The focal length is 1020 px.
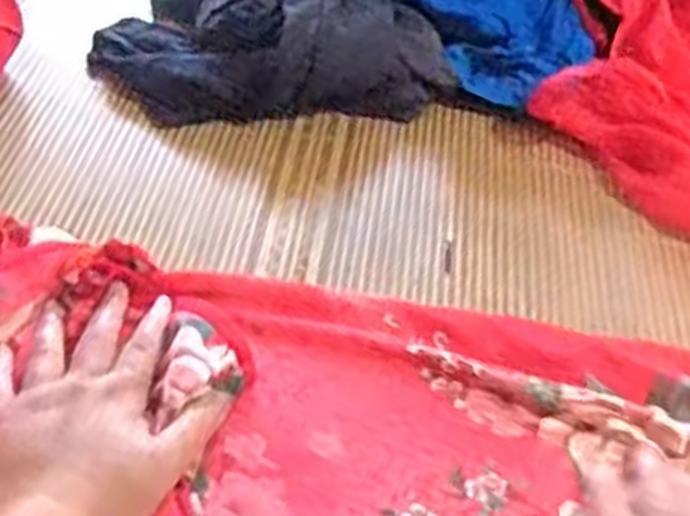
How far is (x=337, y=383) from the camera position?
58.8 centimetres

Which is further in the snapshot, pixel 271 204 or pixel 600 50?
pixel 600 50

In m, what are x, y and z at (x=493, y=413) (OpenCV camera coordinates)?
(0.083, 0.086, 0.579)

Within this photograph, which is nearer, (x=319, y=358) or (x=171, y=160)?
(x=319, y=358)

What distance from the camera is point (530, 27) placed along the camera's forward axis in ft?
2.606

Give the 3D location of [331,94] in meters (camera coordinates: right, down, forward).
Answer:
(-0.010, -0.124, 0.761)

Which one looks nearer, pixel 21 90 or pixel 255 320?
pixel 255 320

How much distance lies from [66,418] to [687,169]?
448mm

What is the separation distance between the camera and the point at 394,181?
717 millimetres

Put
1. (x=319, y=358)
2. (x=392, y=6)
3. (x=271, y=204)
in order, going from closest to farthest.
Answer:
(x=319, y=358)
(x=271, y=204)
(x=392, y=6)

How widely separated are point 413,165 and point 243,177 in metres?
0.123

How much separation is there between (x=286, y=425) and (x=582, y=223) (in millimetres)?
268

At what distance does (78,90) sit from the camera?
780 mm

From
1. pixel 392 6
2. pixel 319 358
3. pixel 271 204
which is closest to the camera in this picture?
pixel 319 358

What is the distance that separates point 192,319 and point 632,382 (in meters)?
0.255

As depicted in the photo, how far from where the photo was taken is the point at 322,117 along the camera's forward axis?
767 millimetres

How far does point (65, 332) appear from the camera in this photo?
0.591 meters

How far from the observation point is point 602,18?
80.2 cm

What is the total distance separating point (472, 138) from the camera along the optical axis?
0.769 metres

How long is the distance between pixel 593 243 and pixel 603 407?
15.3 centimetres

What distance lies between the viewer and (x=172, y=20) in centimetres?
84.9

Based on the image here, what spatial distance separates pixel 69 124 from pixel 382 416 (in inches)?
13.43

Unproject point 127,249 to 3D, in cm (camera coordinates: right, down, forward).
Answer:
(-13.0, -0.7, 61.6)
